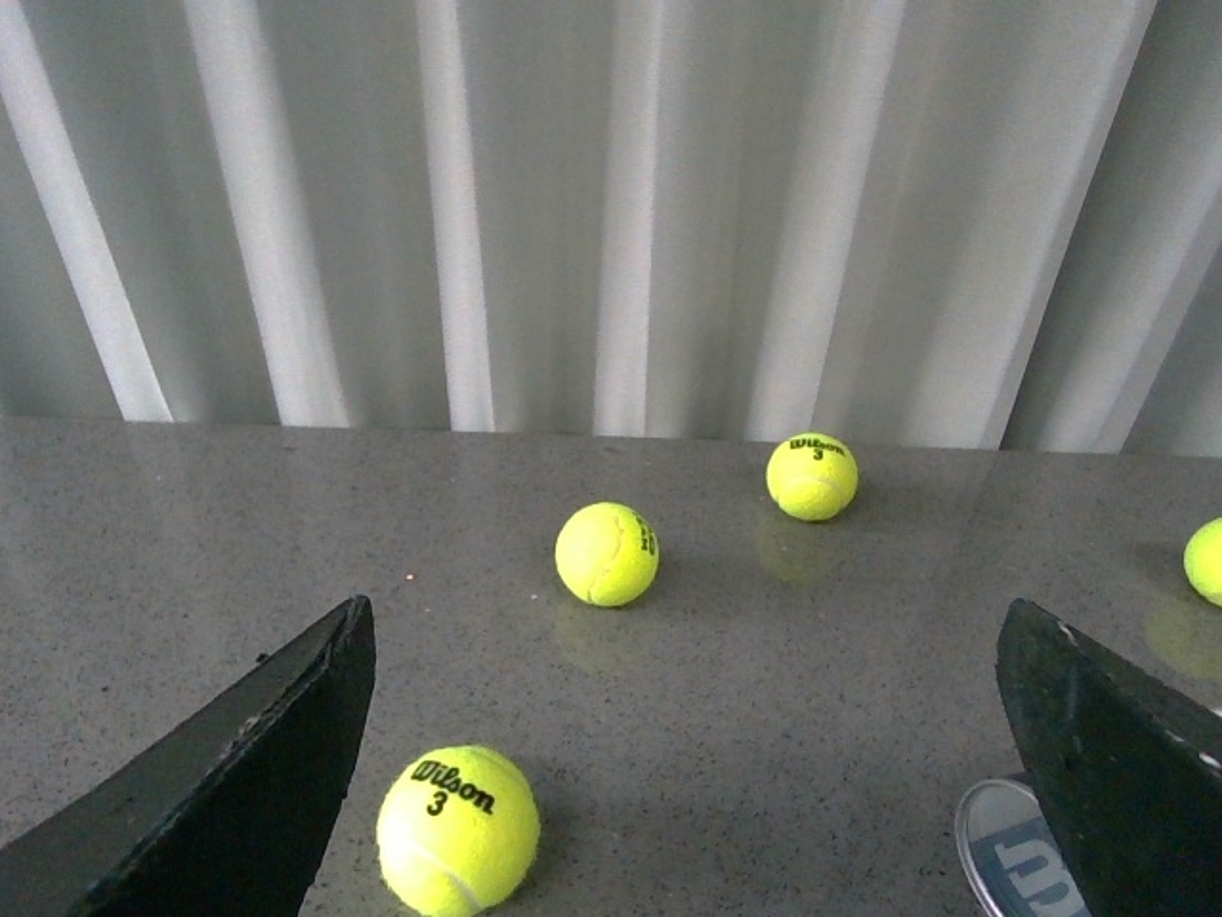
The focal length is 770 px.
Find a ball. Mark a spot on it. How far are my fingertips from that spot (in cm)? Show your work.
Where the fingertips would meet: at (677, 630), depth: about 10.2 cm
Ball: at (461, 816), depth: about 31.0 cm
Forward = object depth - fingertip depth = 31.0 - 10.2 = 20.8 cm
Right of the fingertips: about -7.0 cm
Down from the fingertips: about 12.0 cm
Total distance = sqrt(forward^2 + right^2 + down^2) = sqrt(20.8^2 + (-7.0)^2 + 12.0^2) = 25.0 cm
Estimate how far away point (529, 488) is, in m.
0.630
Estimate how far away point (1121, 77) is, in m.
0.541
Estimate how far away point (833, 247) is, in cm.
61.5
